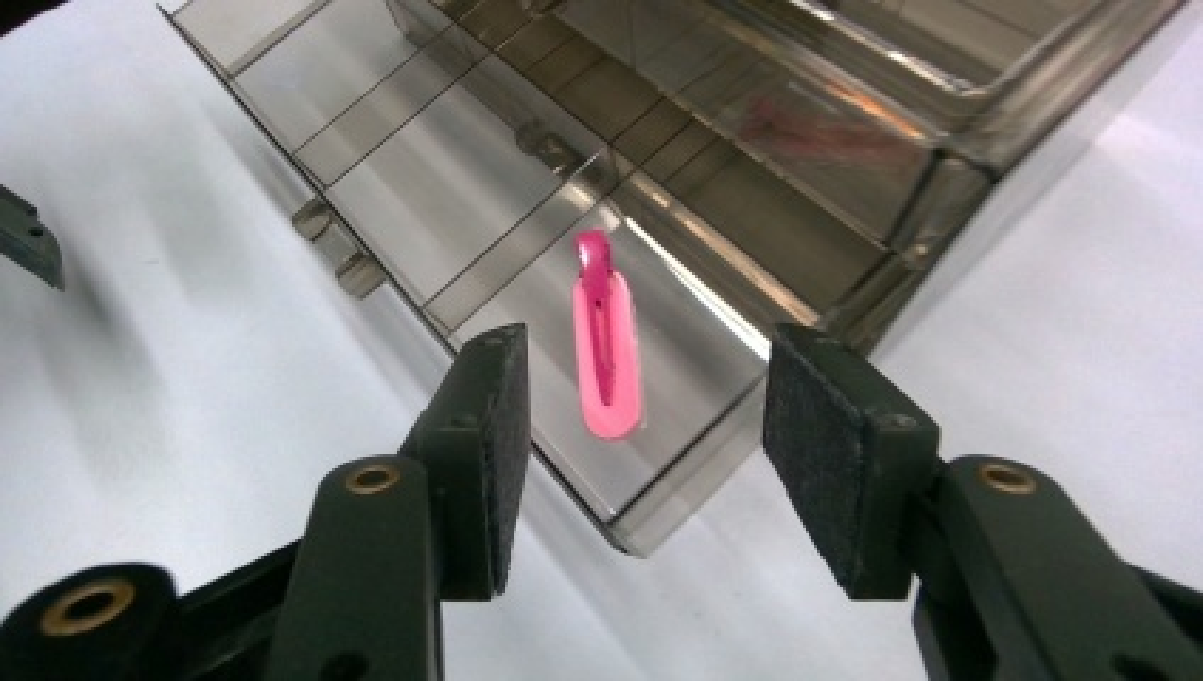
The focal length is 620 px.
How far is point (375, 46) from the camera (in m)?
0.27
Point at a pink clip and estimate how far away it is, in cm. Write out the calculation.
Location: (602, 313)
Edges: (596, 230), (614, 437)
Size in pixels = sqrt((614 - 596)**2 + (437 - 230)**2) = 208 px
True size ~ 5.2 cm
Distance = focal length * true size / size in pixels = 620 * 5.2 / 208 = 15.5 cm
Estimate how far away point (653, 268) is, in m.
0.20
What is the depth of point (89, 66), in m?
0.28
